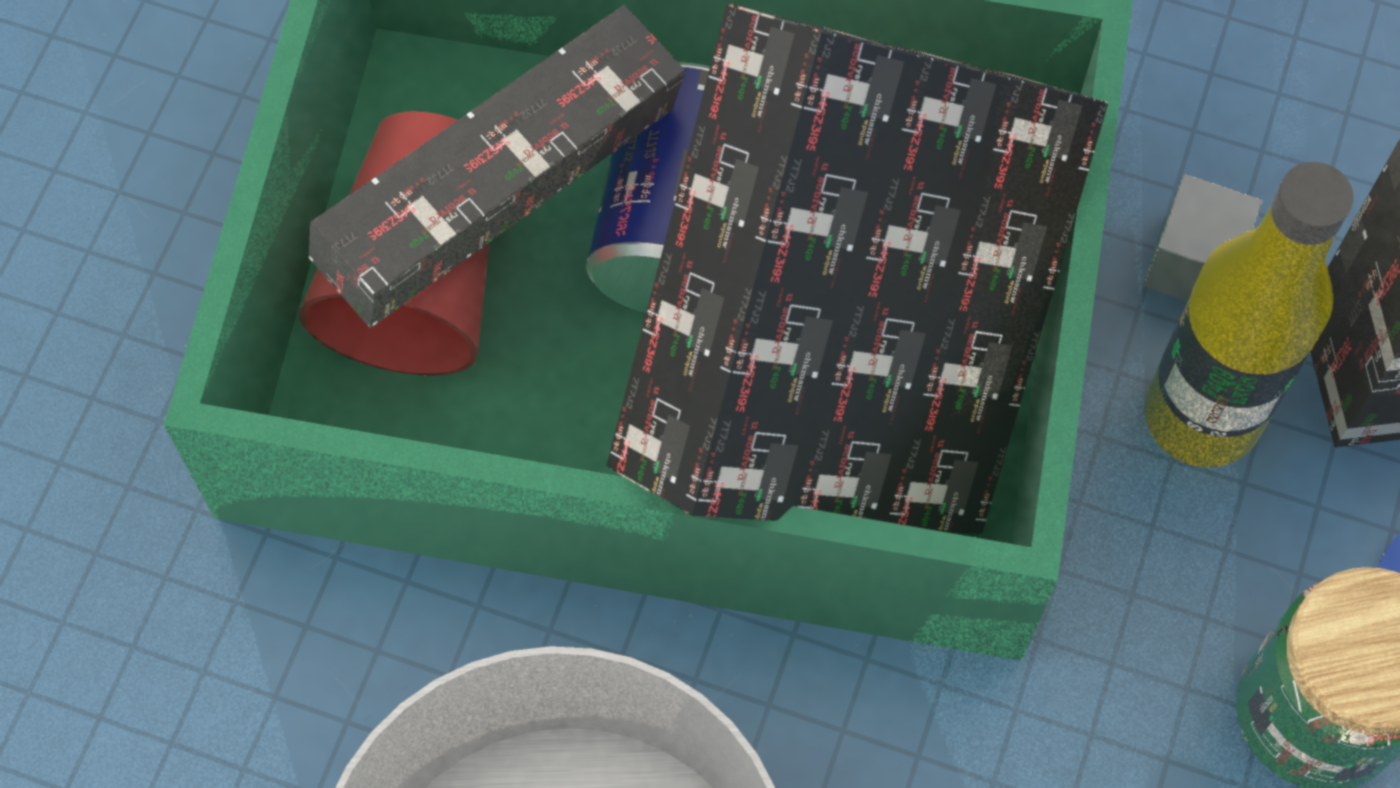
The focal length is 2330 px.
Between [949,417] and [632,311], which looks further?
[632,311]

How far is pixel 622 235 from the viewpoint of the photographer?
44.41 inches

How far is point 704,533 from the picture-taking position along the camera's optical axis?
1036 mm

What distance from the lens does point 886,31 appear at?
1166 mm

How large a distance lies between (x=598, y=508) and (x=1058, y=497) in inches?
7.98

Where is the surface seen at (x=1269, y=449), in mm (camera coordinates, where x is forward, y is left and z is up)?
(1162, -284, -28)

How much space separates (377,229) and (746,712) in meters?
0.287

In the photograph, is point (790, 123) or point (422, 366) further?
point (422, 366)

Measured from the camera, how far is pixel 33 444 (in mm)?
1162

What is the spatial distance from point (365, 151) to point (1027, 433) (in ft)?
1.232

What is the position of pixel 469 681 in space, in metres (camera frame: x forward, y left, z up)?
(1.008, 0.100, -0.124)

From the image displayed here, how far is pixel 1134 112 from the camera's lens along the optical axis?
123.9 centimetres

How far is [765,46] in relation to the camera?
0.976m

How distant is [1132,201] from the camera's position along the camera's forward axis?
1.218 metres

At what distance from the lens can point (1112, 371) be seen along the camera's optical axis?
3.868 feet

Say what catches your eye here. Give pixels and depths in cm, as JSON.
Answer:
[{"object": "box", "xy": [494, 165], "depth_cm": 107.8}]

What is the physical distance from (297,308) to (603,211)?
16.8 centimetres

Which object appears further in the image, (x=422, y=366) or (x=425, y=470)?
(x=422, y=366)
